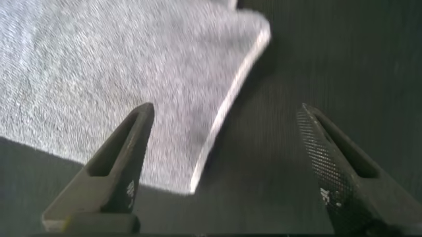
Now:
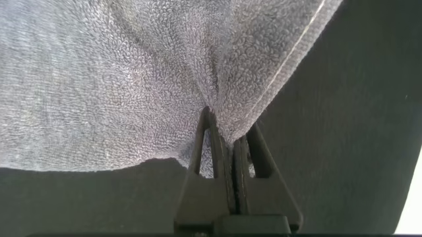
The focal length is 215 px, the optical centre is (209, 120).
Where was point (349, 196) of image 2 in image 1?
out of view
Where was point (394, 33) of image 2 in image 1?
out of view
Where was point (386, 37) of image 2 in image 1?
out of view
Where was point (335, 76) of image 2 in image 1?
out of view
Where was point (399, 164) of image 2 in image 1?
out of view
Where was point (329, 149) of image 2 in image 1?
out of view
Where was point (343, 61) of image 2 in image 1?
out of view
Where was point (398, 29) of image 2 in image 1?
out of view
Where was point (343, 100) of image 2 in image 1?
out of view
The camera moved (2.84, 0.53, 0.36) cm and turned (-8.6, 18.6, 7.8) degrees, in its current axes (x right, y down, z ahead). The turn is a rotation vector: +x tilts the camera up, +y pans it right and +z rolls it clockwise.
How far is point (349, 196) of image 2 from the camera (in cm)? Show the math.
In image 1: out of view, so can't triangulate
Depth ≈ 27.3 cm
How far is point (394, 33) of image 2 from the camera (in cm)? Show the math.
In image 1: out of view, so can't triangulate
Depth ≈ 21.3 cm
